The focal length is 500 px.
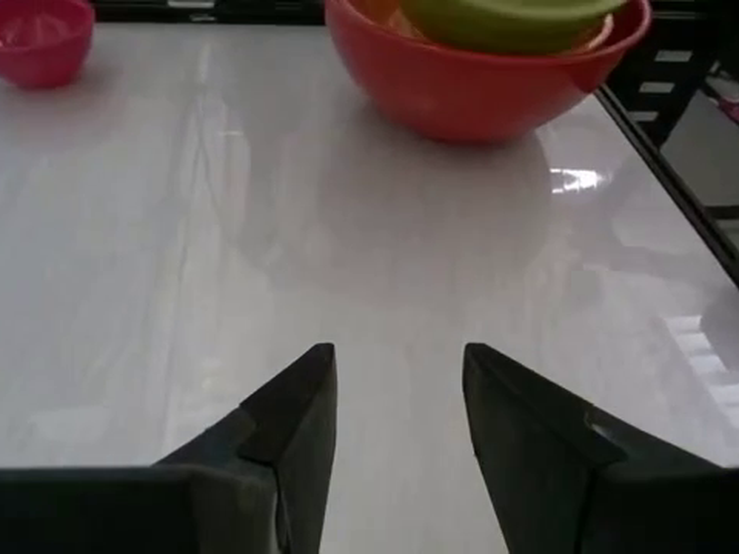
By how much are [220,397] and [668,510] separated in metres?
0.244

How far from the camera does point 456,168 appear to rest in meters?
0.409

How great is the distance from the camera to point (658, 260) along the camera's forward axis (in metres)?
0.358

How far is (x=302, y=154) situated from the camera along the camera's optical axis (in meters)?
0.405

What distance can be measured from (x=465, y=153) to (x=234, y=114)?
204mm

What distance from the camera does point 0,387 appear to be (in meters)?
0.254

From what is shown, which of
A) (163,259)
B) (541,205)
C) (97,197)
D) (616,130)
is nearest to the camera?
(163,259)

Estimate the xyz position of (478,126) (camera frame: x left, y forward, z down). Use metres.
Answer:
(-0.081, 0.376, -0.112)

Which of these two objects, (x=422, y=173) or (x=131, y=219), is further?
(x=422, y=173)

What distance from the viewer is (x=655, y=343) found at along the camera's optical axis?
0.309 meters

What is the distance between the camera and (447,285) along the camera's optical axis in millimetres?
326

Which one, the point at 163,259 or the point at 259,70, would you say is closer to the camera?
the point at 163,259

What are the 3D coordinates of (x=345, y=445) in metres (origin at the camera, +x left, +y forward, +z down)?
(0.012, 0.251, 0.085)

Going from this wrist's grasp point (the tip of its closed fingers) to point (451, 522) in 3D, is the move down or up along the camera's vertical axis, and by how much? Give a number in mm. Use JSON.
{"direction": "down", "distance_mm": 94}

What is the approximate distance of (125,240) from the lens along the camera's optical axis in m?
0.329

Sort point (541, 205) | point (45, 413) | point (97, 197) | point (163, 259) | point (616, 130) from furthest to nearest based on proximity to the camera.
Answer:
point (616, 130) → point (541, 205) → point (97, 197) → point (163, 259) → point (45, 413)

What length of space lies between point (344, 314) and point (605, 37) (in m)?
0.287

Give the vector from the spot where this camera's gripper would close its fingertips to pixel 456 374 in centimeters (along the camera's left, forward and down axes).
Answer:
(-4.2, 17.4, 3.5)

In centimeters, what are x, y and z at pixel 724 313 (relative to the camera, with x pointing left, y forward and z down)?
(-23.2, 33.1, 2.4)

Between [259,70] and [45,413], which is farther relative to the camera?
[259,70]

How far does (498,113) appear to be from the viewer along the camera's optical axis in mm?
356

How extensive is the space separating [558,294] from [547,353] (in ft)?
0.162

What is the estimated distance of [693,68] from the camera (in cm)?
66.0

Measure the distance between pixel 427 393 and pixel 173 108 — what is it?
33.6 centimetres

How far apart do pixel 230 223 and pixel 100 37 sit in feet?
1.070

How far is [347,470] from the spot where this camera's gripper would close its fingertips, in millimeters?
153

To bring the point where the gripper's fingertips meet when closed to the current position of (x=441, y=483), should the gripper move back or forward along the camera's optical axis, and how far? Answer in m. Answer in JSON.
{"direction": "forward", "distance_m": 0.132}
